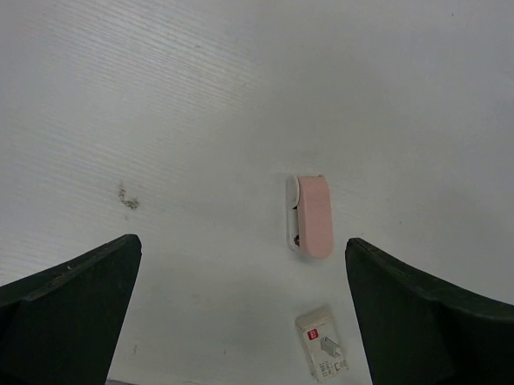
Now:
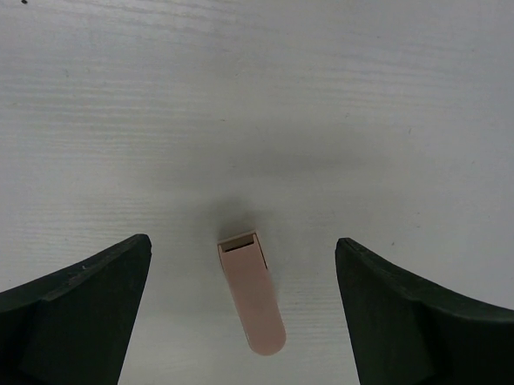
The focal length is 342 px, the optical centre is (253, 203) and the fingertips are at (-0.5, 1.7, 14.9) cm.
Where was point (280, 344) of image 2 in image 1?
[329, 252]
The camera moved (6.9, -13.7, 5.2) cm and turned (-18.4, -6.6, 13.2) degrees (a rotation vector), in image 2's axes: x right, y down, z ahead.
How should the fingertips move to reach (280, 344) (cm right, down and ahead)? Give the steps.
Same point in image 1: (329, 252)
Lens distortion: small
Without the rotation = (329, 252) rotated by (18.4, 6.6, -13.2) degrees = (370, 117)
Shift in y = 117 − 344 = -227 px
Pixels from centre = 117 − 203 = -86 px
Depth = (focal length × move down − pixels from centre × move ahead) ÷ shift = (342 × (-13.7) − (-86) × 5.2) ÷ (-227) = (-4685.4 − (-447.2)) ÷ (-227) = -4238.2 ÷ (-227) = 18.7 cm
Right of the camera = (x − centre x) × depth ÷ focal length = (280 − 253) × 18.7 ÷ 342 = 1.5 cm
Down from the camera = (y − centre y) × depth ÷ focal length = (344 − 203) × 18.7 ÷ 342 = 7.7 cm
From the fingertips = (right, down, depth) − fingertips = (1.5, 7.7, 18.7) − (-0.5, 1.7, 14.9) = (2.0, 6.0, 3.8) cm
If I closed now, would that point be between the fingertips? no
